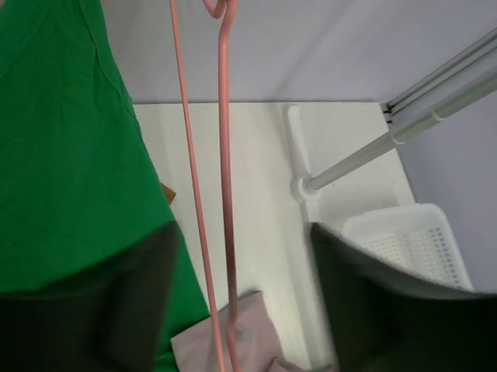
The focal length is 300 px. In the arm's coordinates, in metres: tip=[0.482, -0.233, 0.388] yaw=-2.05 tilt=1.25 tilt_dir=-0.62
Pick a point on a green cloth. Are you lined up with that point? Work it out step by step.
Green cloth: pixel (81, 195)
Where the gripper would land if lowered vertically: (156, 277)
Offset right in the image ≈ -0.098 m
Offset up in the image ≈ 0.058 m
Image right, in the arm's axes = (cos(yaw), sin(yaw)) = (cos(-2.05), sin(-2.05)) = (-0.461, -0.887)
Image up, in the arm's axes = (-sin(yaw), cos(yaw)) = (0.887, -0.461)
Move = offset right × image right + offset up × image up = -0.098 × (-0.461, -0.887) + 0.058 × (0.887, -0.461) = (0.097, 0.060) m
Target = tip + move = (0.482, -0.233) + (0.097, 0.060) = (0.579, -0.173) m
Length of the move = √(0.097² + 0.060²) = 0.114 m
Lined up (within 0.02 m)? 0.114 ≥ 0.02, so no
